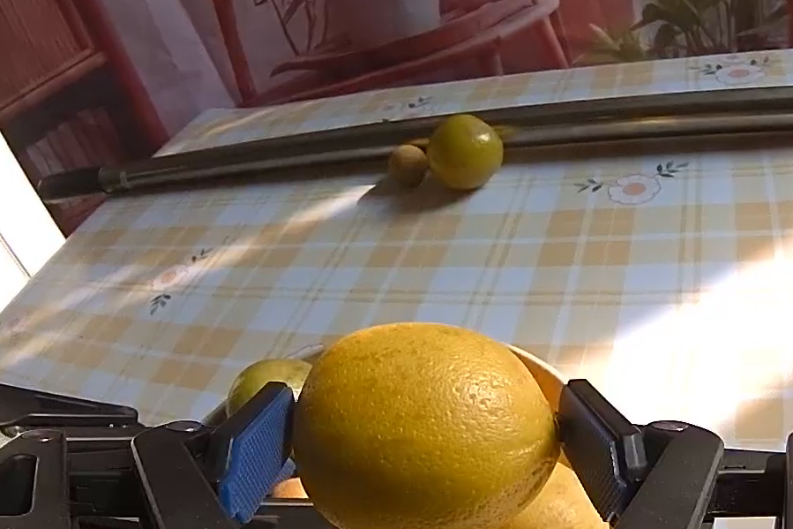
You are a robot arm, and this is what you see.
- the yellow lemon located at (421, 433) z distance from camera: 0.115 m
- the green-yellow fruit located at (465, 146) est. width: 0.046 m
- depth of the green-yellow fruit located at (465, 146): 0.402 m
